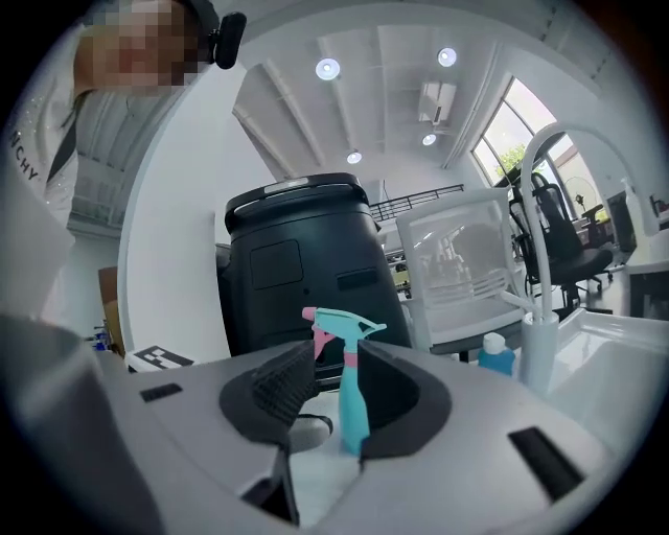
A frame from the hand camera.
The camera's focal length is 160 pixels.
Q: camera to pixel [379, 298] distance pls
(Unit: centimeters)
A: The depth is 43.0 cm.
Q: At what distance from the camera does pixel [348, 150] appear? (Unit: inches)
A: 193.6 in or so.
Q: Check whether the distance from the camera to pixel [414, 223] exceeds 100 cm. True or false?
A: false
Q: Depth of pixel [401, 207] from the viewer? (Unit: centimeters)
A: The camera is 520.2 cm from pixel [401, 207].
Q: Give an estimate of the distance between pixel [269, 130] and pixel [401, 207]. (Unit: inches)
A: That's roughly 196.9 in.
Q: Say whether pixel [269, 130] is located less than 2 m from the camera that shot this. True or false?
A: false
